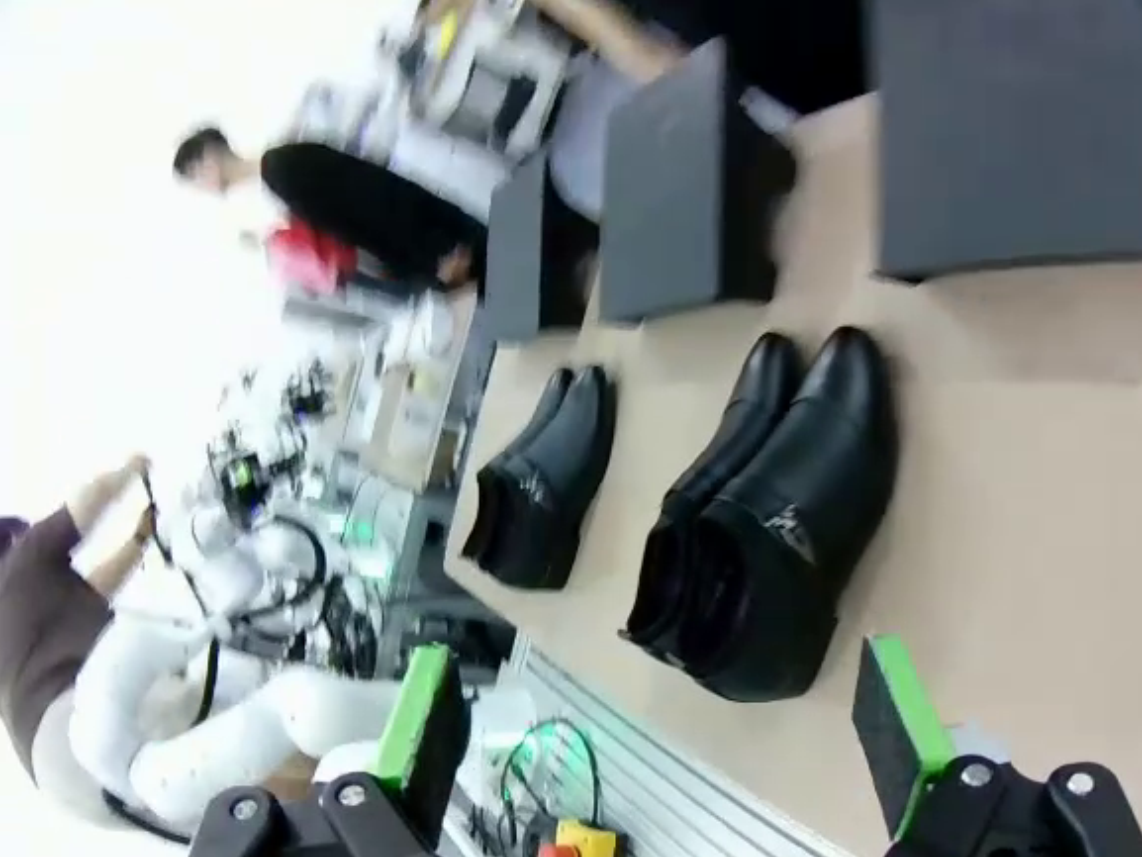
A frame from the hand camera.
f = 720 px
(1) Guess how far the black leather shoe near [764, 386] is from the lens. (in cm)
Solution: Roughly 54.4 cm
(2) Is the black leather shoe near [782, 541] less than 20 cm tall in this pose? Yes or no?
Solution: Yes
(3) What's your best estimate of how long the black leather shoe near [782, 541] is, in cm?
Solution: Roughly 26.8 cm
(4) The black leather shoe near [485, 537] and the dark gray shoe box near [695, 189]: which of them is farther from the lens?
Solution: The black leather shoe
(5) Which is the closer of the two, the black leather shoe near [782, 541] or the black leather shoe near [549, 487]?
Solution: The black leather shoe near [782, 541]
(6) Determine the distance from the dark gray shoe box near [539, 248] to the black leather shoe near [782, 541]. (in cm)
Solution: Roughly 62.7 cm
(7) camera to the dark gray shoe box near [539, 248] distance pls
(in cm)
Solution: Roughly 92.3 cm
